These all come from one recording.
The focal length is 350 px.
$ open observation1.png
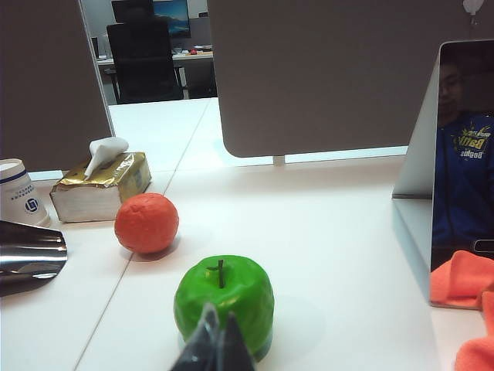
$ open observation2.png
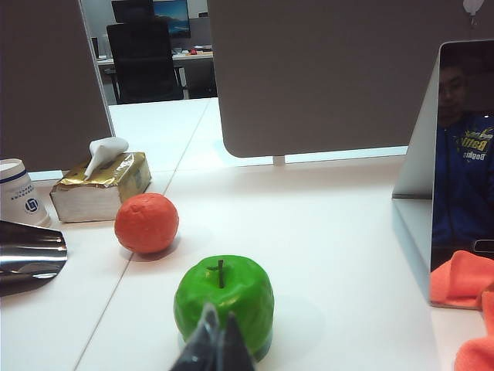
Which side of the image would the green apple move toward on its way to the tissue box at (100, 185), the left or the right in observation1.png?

Left.

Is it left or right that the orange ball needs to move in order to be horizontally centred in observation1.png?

Right.

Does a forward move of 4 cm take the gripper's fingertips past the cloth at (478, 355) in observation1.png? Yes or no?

No.

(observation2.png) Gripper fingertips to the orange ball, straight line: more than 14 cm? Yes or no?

Yes.

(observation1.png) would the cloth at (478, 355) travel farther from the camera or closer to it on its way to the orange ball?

Farther.

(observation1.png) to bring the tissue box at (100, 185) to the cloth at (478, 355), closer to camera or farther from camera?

Closer.

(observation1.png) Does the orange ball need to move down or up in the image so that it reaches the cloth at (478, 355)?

Down.

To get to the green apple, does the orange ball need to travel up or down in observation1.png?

Down.

